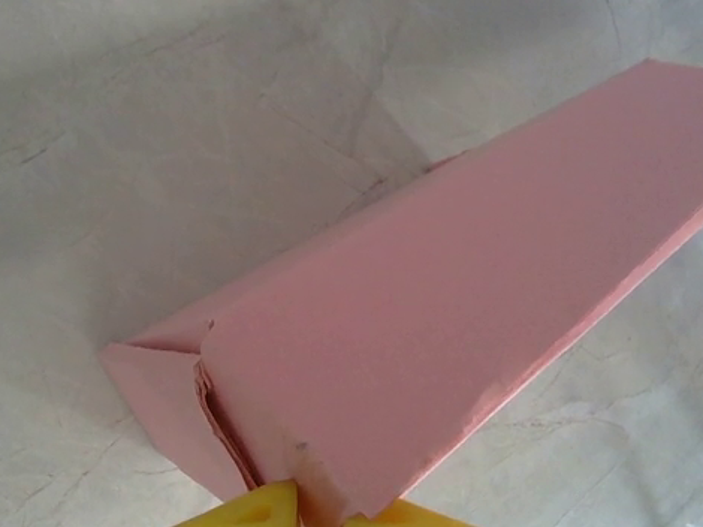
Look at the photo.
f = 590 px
Seen from the camera, of the paper box at x=471, y=294 and the spot at pixel x=530, y=517 the further one is the spot at pixel x=530, y=517.
Of the spot at pixel x=139, y=412 and the spot at pixel x=554, y=327, the camera is closer to the spot at pixel x=554, y=327.
Relative to the camera, the spot at pixel x=579, y=322 sits at a depth of 10 cm.
